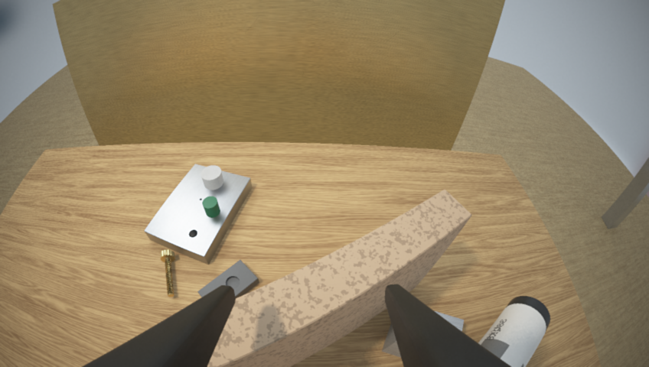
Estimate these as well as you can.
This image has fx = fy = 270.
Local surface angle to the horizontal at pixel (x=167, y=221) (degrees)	0
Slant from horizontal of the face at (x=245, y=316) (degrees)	0
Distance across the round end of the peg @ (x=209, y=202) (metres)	0.020
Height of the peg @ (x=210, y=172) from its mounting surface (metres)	0.019
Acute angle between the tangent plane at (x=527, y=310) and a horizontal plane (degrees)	29
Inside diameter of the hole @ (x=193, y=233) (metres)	0.013
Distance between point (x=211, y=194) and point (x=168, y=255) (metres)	0.103
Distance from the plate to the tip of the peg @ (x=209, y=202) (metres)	0.019
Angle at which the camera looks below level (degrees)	45
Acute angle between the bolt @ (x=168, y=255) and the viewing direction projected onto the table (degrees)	27
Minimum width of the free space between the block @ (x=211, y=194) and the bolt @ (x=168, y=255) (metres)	0.005
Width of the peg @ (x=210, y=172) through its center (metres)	0.029
